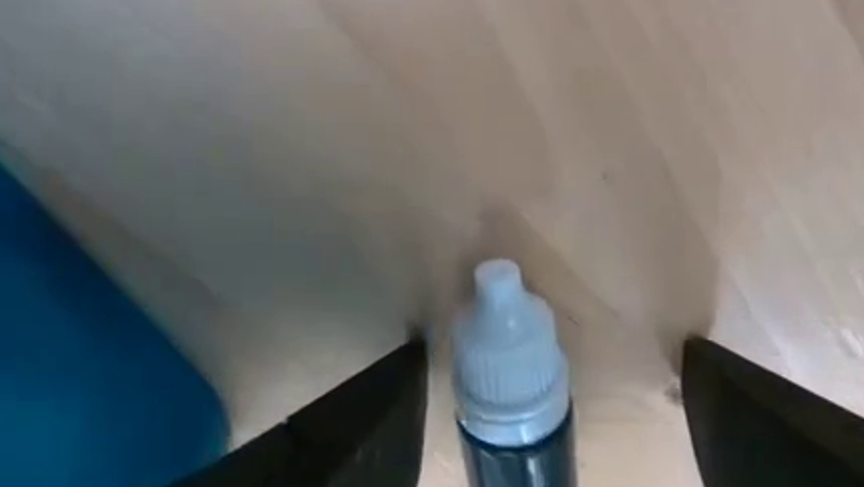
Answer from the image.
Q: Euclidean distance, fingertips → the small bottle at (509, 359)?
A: 26 millimetres, roughly.
